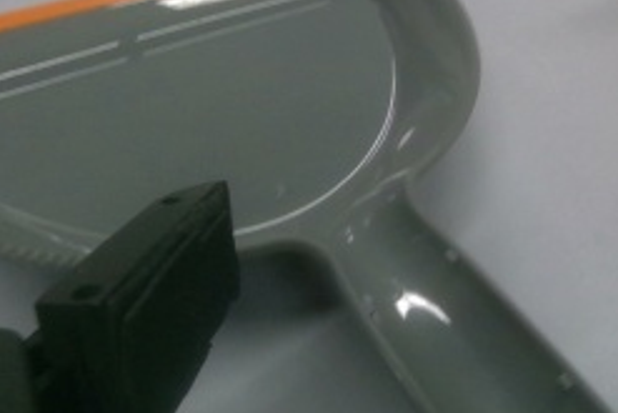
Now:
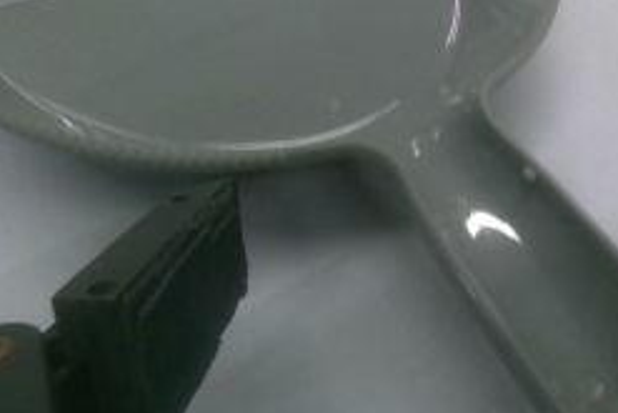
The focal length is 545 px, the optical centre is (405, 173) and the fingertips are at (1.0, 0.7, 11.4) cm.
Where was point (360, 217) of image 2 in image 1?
[303, 306]
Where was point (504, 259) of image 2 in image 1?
[431, 336]
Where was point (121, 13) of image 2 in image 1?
[87, 109]
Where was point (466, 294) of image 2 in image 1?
[393, 374]
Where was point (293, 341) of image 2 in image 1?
out of view
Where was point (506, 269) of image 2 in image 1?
[433, 346]
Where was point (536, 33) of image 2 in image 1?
[462, 115]
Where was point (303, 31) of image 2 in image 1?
[260, 117]
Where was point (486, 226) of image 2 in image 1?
[416, 305]
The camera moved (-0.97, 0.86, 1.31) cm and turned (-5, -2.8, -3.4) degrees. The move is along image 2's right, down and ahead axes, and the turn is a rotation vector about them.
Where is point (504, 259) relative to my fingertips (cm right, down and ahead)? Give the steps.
Same point in image 1: (431, 336)
Lens distortion: small
Without the rotation = (431, 336) rotated by (5, 2.8, 3.4) degrees = (449, 288)
Disparity in x = 449 - 504 = -55 px
Pixels from centre = 449 - 405 = 44 px
Depth = (focal length × move right - pixels from centre × move ahead) / disparity = (545 × (-0.97) - 44 × 1.31) / (-55) = (-528.65 - 57.64) / (-55) = -586.29 / (-55) = 10.7 cm
Right of the camera = (x - centre x) × depth / focal length = (504 - 405) × 10.7 / 545 = 1.9 cm
Down from the camera = (y - centre y) × depth / focal length = (259 - 173) × 10.7 / 545 = 1.7 cm
Offset = (right, down, depth) - fingertips = (1.9, 1.7, 10.7) - (1.0, 0.7, 11.4) = (0.9, 1.0, -0.7) cm
Is that point where the fingertips would close? yes
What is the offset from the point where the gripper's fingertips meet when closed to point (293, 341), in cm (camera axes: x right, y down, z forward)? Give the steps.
Same point in image 1: out of view, so can't triangulate
Depth by eye ≈ 12.2 cm
Right of the camera = (x - centre x) × depth / focal length = (293 - 405) × 12.2 / 545 = -2.5 cm
Down from the camera = (y - centre y) × depth / focal length = (341 - 173) × 12.2 / 545 = 3.8 cm
Offset = (right, down, depth) - fingertips = (-2.5, 3.8, 12.2) - (1.0, 0.7, 11.4) = (-3.5, 3.1, 0.8) cm
Is that point where the fingertips would close? no
